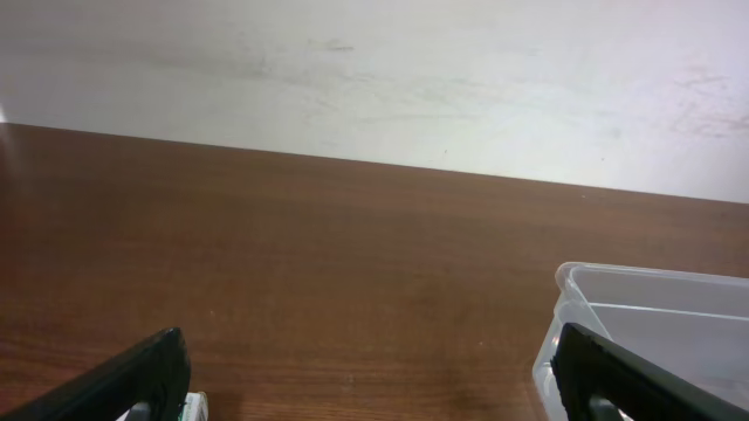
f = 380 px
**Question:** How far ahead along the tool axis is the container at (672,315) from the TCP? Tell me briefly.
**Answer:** About 156 millimetres, forward only.

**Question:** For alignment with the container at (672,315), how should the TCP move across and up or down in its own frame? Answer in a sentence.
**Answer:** It's 229 millimetres right and 128 millimetres down.

